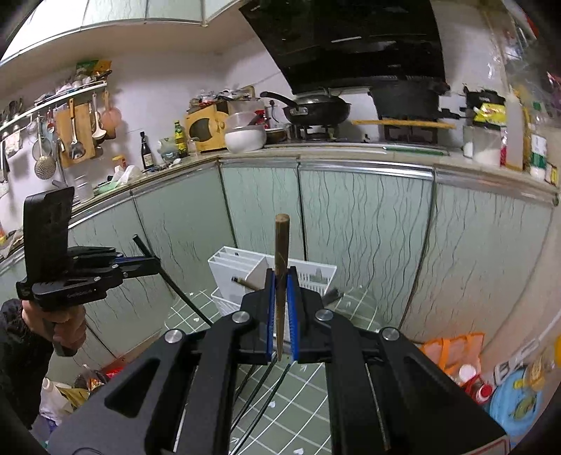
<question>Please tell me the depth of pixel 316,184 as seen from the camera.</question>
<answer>70.9 centimeters.</answer>
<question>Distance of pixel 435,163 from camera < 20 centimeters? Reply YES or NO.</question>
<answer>NO.</answer>
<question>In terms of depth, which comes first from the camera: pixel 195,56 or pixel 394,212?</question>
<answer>Pixel 394,212.</answer>
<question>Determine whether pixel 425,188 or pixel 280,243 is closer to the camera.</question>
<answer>Pixel 280,243.</answer>
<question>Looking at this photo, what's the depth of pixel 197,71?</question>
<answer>126.5 centimeters.</answer>
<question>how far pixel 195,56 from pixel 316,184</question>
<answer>149.2 centimeters.</answer>
